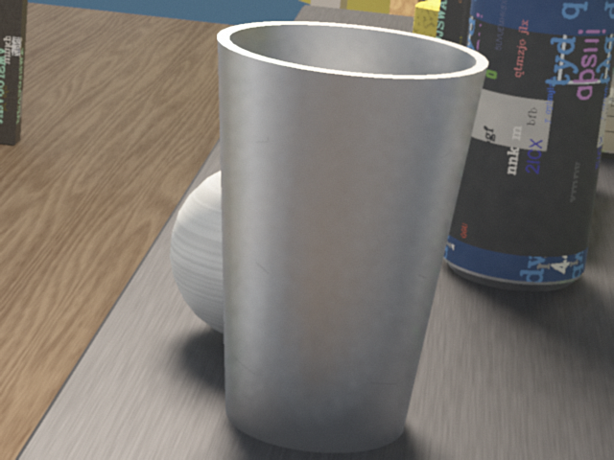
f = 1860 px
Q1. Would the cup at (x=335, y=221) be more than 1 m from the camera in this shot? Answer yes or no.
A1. No.

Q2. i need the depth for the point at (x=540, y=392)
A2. 0.571 m.

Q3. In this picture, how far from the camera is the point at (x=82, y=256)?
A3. 3.148 m.

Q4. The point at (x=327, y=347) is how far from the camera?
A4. 0.498 m.

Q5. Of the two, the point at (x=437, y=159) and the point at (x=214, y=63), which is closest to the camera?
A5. The point at (x=437, y=159).

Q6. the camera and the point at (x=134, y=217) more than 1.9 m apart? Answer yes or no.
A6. Yes.

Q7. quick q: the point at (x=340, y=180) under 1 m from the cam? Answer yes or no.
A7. Yes.

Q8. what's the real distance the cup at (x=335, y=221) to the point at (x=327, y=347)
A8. 0.036 m.

